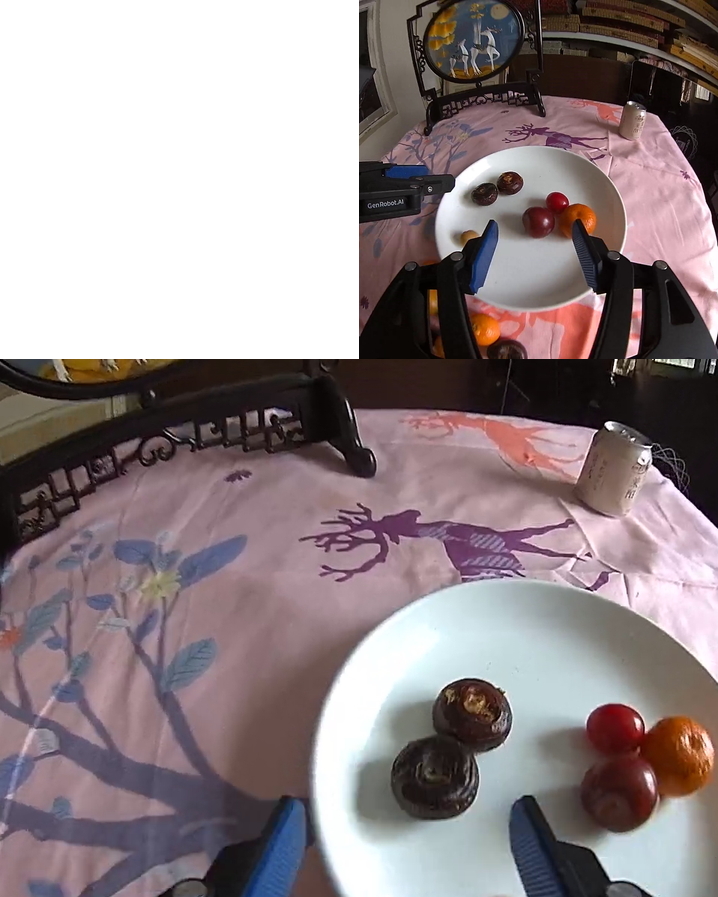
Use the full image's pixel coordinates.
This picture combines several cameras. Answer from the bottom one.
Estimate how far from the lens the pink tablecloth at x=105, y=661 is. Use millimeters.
Depth: 250 mm.
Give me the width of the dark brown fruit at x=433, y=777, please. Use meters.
My estimate is 0.040 m.
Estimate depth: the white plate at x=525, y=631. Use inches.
Depth: 10.9 in.
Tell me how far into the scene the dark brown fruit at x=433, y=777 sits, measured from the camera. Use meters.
0.200 m or so.
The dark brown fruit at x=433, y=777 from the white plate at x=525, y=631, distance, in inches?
4.9 in or so.
